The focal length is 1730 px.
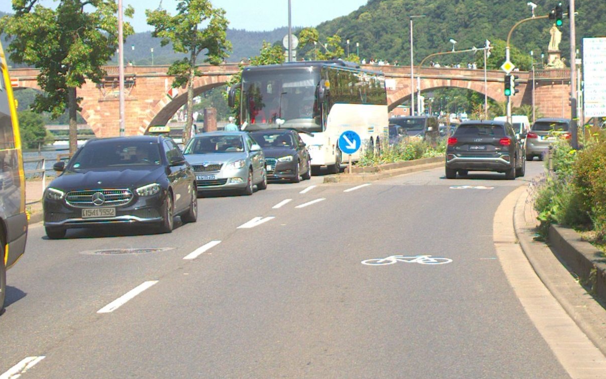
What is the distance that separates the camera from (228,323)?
13.5m

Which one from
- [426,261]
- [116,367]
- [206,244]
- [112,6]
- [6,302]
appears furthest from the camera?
[112,6]

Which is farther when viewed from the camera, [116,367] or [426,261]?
[426,261]

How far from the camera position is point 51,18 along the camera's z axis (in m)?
46.6

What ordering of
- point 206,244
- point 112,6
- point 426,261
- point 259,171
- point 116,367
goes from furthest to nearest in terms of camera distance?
point 112,6
point 259,171
point 206,244
point 426,261
point 116,367

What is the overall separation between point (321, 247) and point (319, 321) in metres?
8.68

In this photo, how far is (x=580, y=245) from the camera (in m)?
17.6

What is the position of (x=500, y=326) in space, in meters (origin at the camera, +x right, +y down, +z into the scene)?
(1.47, 1.01, 12.89)

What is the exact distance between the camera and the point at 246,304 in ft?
49.8

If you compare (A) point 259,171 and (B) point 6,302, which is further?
(A) point 259,171

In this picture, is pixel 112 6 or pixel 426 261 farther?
pixel 112 6

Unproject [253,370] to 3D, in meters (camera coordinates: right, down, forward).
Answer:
(-0.32, 1.13, 10.97)

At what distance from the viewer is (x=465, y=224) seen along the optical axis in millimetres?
26192

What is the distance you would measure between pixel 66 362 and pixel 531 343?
124 inches

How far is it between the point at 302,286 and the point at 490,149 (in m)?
26.4

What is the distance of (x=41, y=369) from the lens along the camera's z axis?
442 inches

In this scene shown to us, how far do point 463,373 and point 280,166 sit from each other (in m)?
33.7

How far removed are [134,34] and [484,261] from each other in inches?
976

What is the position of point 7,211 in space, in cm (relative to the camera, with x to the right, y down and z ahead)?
(-243, 18, 1430)

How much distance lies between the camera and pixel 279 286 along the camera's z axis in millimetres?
16824

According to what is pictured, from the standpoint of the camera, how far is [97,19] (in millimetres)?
46745

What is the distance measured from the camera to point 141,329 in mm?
13332

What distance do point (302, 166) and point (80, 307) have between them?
97.4ft
